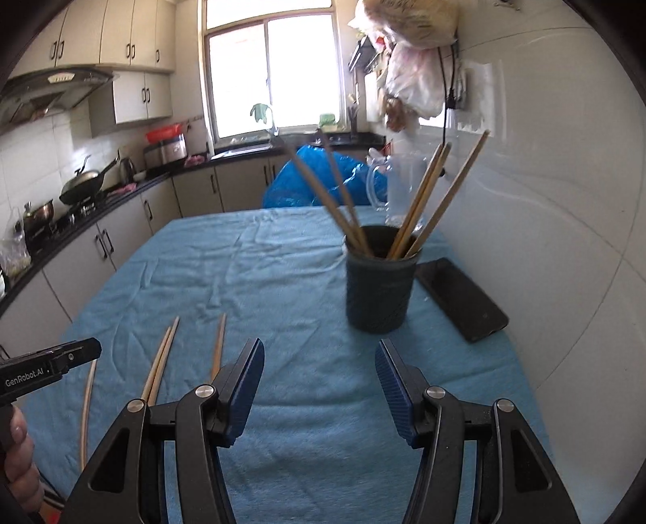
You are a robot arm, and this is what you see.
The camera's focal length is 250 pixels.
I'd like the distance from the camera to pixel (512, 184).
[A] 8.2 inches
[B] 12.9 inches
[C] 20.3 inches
B
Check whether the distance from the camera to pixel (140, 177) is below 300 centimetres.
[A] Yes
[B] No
A
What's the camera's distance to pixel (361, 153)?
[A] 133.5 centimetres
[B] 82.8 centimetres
A
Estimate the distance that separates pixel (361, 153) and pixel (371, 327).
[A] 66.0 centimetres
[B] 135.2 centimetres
B
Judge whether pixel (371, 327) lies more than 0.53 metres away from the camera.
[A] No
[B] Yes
A
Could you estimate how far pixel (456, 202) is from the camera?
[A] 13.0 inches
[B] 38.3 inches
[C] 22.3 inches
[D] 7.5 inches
C
